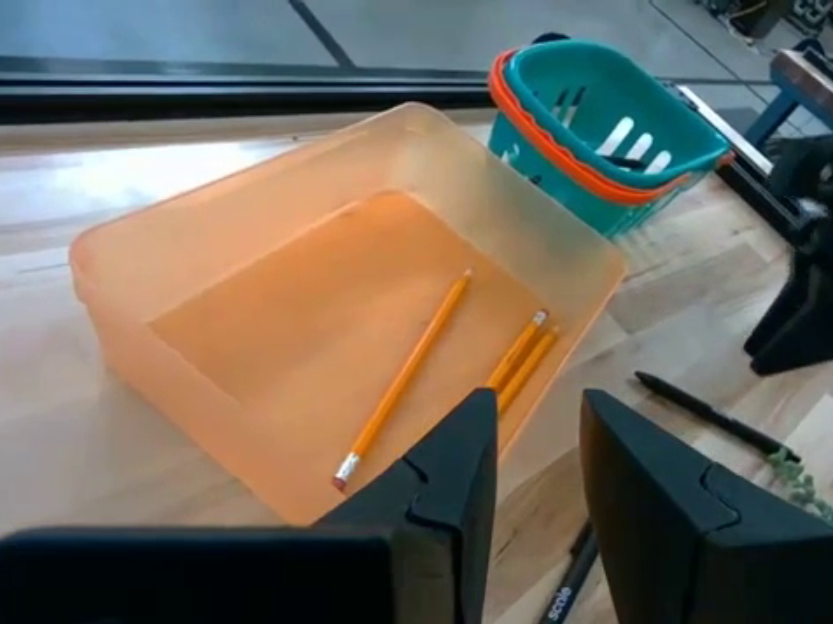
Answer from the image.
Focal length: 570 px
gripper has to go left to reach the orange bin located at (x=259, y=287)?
yes
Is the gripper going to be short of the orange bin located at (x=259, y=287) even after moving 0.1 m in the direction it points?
yes
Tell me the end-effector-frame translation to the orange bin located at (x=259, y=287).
left 0.144 m, then down 0.036 m, then forward 0.209 m
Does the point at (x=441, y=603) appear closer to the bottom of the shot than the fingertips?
yes
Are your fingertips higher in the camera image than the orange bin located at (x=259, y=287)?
no
